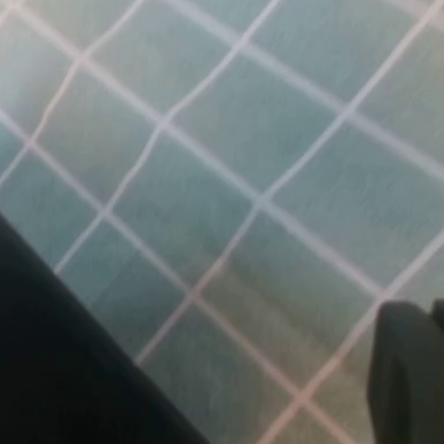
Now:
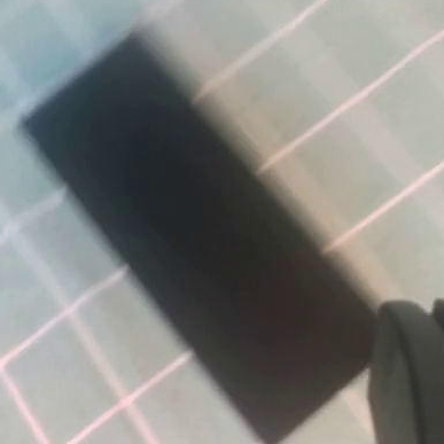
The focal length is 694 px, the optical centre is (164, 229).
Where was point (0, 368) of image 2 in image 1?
out of view
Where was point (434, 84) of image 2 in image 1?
[301, 228]
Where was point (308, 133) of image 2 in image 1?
[157, 330]
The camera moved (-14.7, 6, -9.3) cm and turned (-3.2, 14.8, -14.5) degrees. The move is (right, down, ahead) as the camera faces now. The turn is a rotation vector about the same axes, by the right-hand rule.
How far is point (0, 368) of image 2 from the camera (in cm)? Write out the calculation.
In image 1: out of view, so can't triangulate
Depth by eye ≈ 33.2 cm
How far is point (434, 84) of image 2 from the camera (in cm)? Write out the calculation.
In image 1: (301, 228)
Lens distortion: small
With the camera's turn undone = (301, 228) rotated by (3.2, -14.8, 14.5) degrees = (123, 201)
Parallax in x = 123 − 434 = -311 px
Pixels from centre = 123 − 164 = -41 px
Depth = (focal length × move right − pixels from centre × move ahead) / parallax = (694 × (-14.7) − (-41) × (-9.3)) / (-311) = (-10201.8 − 381.3) / (-311) = -10583.1 / (-311) = 34.0 cm
